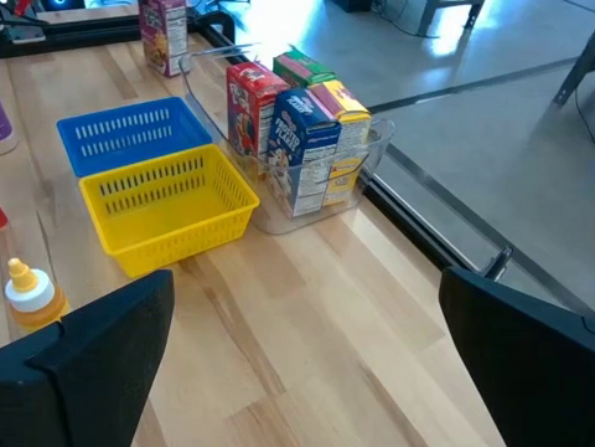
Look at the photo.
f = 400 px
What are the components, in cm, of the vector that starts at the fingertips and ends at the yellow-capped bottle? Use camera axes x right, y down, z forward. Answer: -17.3, 3.3, 16.2
